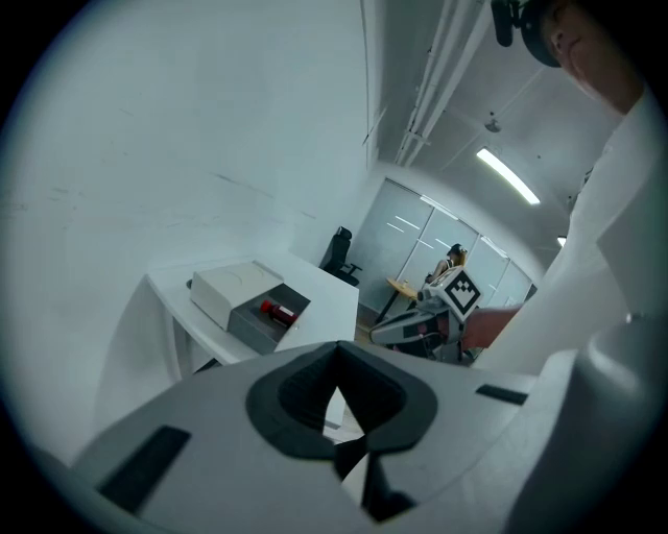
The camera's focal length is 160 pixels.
What's the length of the vector from the surface at (390,183) to the surface at (220,252)? They're about 2.98 meters apart.
Distance of the surface at (379,207) from the lens? 2.73 meters.
Looking at this photo, what's the depth of the surface at (314,200)? Around 1.11 meters.
Any idea how far the surface at (314,200) is from the surface at (379,207)? Roughly 1.98 meters in a straight line.
In terms of depth, which comes first from the camera: the surface at (341,126) or the surface at (416,262)? Going with the surface at (341,126).
Compare the surface at (220,252) with the surface at (390,183): which one is closer to the camera? The closer one is the surface at (220,252).
Estimate the distance from the camera to the surface at (419,185). About 2.52 meters.
Calculate the distance from the surface at (419,185) to the surface at (416,262). The distance is about 1.45 meters.
